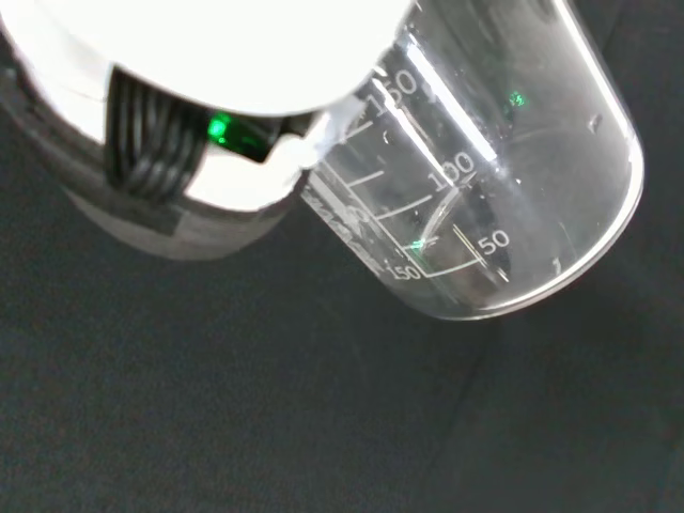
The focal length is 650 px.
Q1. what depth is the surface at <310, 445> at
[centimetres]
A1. 31.2 centimetres

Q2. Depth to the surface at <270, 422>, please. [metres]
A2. 0.299 metres

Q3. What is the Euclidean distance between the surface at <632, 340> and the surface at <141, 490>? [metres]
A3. 0.329 metres

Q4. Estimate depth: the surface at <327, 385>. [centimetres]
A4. 31.4 centimetres

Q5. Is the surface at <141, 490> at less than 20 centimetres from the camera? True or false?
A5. False

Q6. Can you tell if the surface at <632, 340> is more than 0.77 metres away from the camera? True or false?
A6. False

